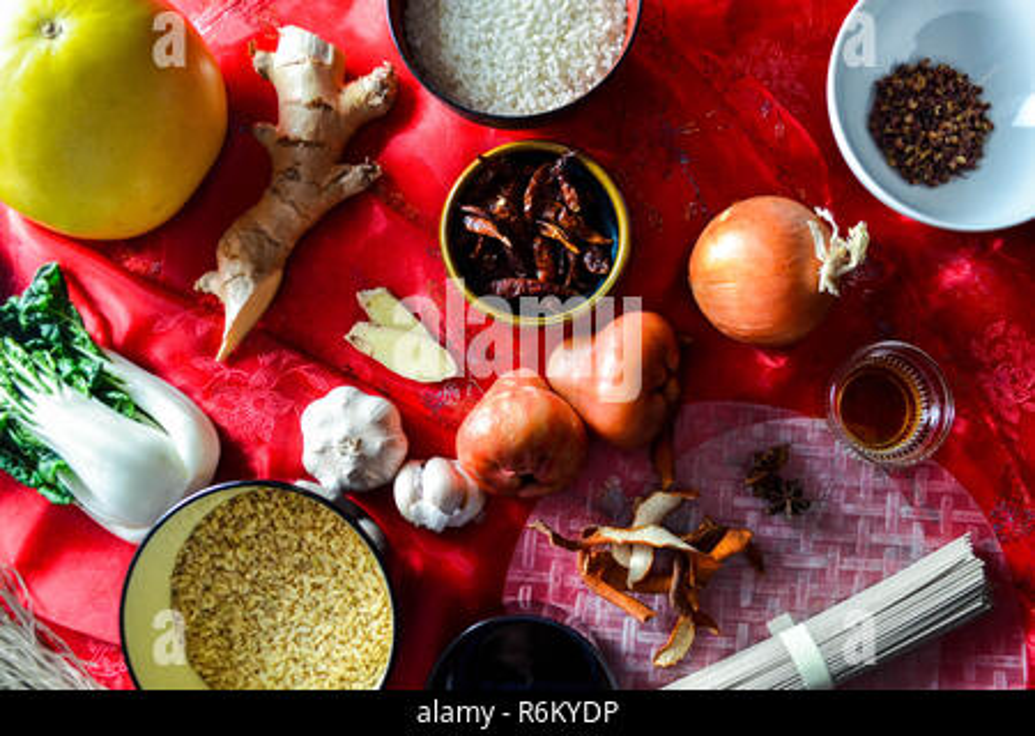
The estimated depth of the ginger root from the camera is 27 in.
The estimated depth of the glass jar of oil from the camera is 28 in.
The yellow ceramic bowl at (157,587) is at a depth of 26 in.
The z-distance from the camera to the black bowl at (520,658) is 27 in.
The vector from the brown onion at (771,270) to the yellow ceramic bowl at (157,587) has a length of 14 in.
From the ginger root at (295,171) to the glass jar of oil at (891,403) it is 13 in.
